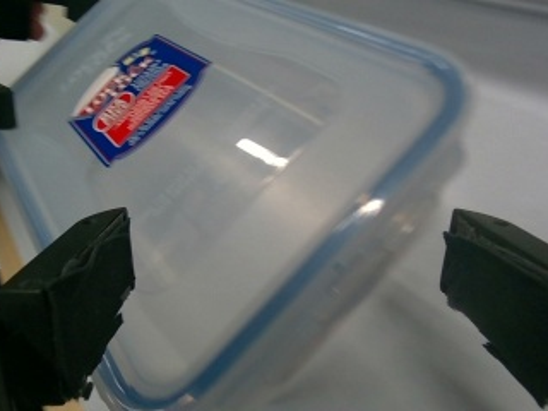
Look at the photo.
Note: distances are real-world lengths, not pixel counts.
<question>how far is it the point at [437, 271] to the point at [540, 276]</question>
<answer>7.7 cm</answer>
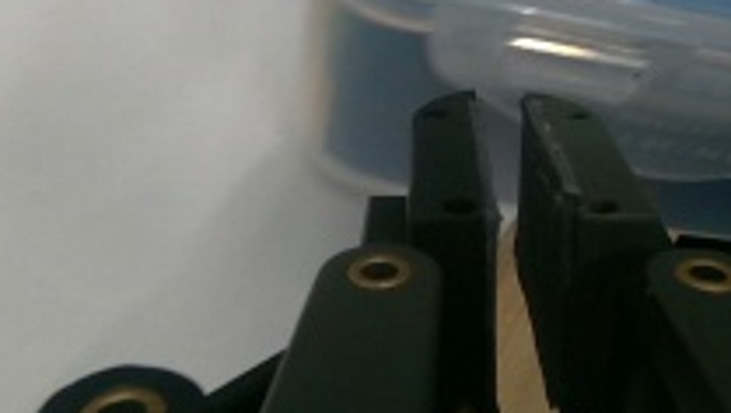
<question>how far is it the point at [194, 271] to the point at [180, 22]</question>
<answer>6.0 cm</answer>
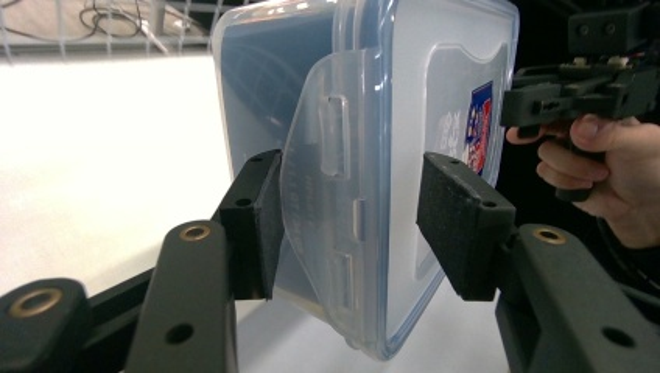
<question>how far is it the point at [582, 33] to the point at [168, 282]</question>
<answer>33.5 cm</answer>
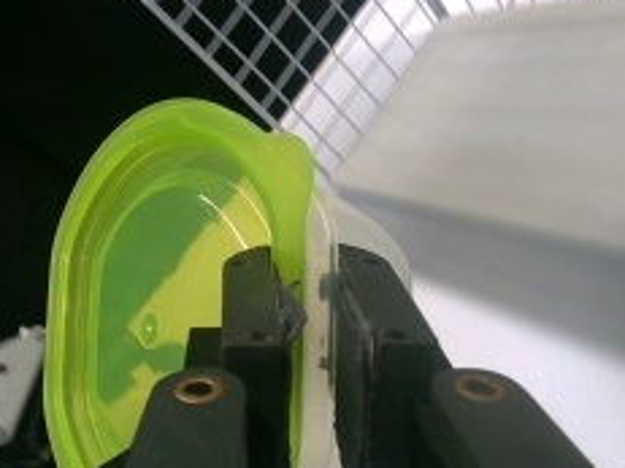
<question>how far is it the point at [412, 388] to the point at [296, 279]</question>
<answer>4.3 cm</answer>
